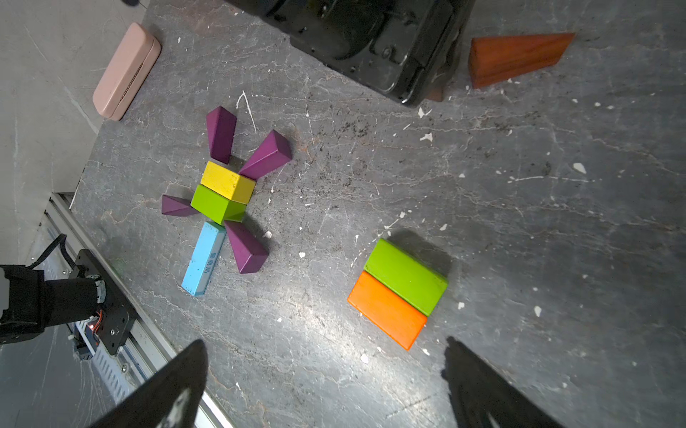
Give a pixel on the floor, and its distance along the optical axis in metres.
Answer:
(519, 222), 0.189 metres

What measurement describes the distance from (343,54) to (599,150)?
0.655 feet

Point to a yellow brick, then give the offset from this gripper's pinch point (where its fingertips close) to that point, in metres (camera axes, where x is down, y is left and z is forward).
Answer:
(227, 183), offset (-0.085, 0.121, 0.186)

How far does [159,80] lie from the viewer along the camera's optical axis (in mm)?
421

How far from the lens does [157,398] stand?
67 mm

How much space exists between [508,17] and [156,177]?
48.2cm

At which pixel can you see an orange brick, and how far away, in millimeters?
(386,309), 193 millimeters

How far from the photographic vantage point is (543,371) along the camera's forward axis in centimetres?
17.3

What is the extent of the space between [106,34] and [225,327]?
0.638 meters

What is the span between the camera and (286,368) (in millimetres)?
253

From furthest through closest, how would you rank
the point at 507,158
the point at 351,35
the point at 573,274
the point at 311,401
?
1. the point at 311,401
2. the point at 507,158
3. the point at 573,274
4. the point at 351,35

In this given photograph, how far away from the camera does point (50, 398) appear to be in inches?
16.74

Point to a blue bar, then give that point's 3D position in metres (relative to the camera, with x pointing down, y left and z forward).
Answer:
(204, 259), at (0.052, 0.157, 0.301)

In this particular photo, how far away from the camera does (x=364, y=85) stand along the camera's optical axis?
0.456 ft

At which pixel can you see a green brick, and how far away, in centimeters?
[217, 204], 28.3 centimeters

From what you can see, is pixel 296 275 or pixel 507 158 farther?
pixel 296 275

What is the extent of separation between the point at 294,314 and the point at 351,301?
8.2 cm

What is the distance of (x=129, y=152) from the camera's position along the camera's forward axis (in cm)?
42.9

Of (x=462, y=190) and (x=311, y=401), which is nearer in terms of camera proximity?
(x=462, y=190)

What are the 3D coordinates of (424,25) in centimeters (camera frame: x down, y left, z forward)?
(-8.6, -4.6, 11.7)

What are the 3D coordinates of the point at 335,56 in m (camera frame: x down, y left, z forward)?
(-0.077, -0.002, 0.125)

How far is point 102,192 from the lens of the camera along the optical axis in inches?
17.74
